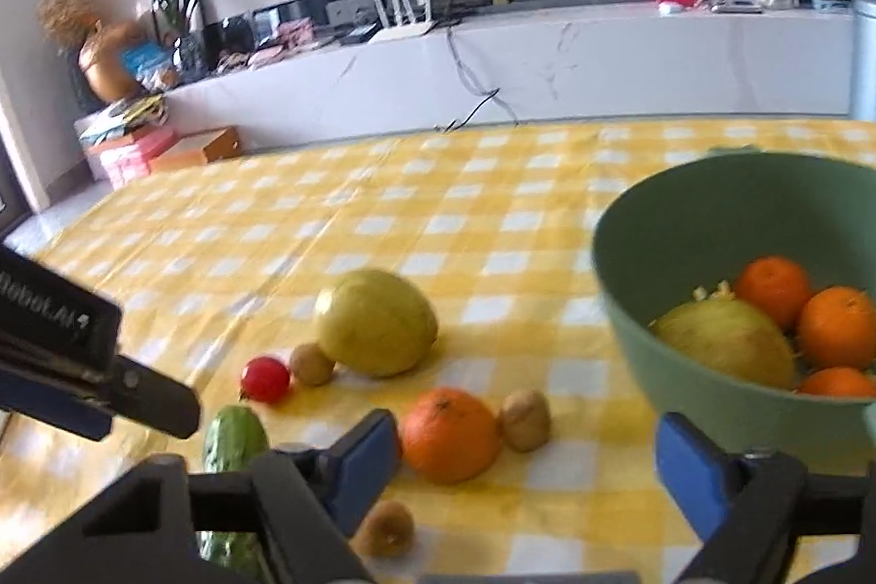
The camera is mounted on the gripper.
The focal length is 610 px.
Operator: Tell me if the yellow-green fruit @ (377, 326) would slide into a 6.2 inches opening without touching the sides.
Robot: Yes
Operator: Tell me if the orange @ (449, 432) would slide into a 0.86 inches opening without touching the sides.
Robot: No
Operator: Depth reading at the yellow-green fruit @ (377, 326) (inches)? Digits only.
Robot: 11.9
